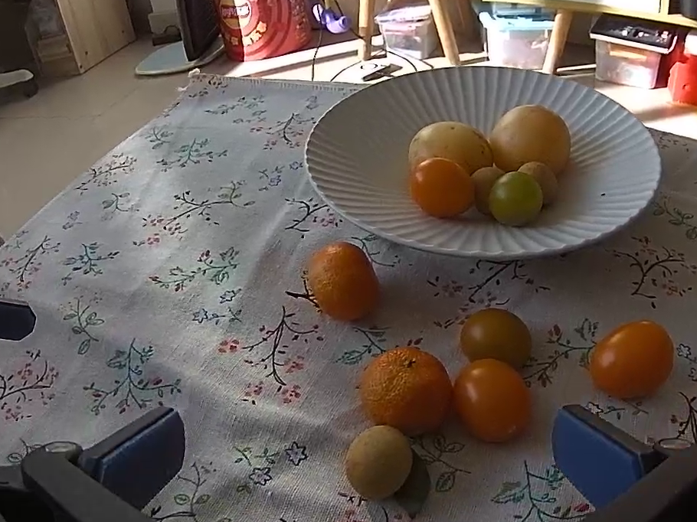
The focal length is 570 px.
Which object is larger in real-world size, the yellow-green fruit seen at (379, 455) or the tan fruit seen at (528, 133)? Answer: tan fruit
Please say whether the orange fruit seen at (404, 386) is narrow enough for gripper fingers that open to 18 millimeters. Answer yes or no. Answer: no
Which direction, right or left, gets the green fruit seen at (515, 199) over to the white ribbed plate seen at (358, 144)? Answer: left
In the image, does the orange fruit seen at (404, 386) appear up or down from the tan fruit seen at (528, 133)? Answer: down
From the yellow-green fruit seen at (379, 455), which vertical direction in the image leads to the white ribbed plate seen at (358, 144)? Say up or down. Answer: up
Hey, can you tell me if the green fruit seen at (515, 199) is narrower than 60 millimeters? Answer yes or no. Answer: yes
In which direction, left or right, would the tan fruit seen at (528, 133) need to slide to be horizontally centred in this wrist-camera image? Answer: left
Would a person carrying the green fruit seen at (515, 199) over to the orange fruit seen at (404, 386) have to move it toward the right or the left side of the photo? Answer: left
